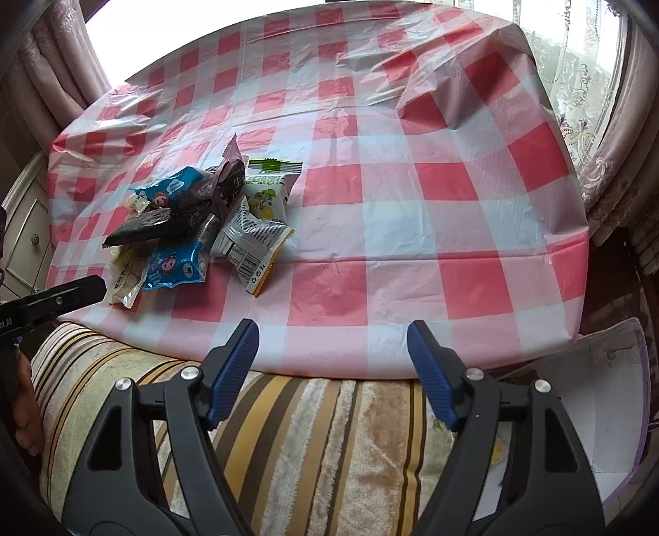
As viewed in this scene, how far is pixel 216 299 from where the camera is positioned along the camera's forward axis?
19.0 cm

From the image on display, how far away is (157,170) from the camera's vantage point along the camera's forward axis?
32.5 centimetres

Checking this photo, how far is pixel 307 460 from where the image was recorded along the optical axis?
90 mm

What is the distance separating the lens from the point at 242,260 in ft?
0.614

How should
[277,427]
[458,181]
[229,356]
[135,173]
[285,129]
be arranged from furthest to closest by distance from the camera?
[135,173], [285,129], [458,181], [277,427], [229,356]

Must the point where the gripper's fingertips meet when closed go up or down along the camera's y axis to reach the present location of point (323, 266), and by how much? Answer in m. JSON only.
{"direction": "up", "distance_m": 0.029}

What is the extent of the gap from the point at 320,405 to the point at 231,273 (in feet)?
0.429

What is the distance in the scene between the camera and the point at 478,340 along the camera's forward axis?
146mm

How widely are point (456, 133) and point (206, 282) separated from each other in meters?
0.303

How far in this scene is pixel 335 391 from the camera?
0.133 meters

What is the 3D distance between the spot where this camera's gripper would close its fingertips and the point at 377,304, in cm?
5.2

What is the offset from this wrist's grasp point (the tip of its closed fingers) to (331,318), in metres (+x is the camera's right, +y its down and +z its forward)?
(-0.003, 0.007, 0.041)

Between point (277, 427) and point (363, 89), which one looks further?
point (363, 89)

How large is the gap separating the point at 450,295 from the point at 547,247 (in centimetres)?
11.4

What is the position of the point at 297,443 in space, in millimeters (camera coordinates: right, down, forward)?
(-18, 90, 97)

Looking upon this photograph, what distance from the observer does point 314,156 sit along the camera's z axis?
0.872 feet

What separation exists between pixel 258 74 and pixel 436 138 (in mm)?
356

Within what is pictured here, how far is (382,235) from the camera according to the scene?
0.201m

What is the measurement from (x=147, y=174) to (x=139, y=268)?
21.9cm

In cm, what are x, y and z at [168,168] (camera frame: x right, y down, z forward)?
(-25.8, -13.6, 31.7)

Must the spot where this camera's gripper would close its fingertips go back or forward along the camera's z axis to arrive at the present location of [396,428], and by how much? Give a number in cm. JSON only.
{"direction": "back", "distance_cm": 1.9}

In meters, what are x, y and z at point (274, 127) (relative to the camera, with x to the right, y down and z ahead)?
(-0.084, -0.181, 0.318)

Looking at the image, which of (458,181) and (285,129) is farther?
(285,129)

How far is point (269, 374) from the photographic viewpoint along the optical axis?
0.490ft

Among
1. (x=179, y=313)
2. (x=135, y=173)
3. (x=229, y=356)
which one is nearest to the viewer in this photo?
(x=229, y=356)
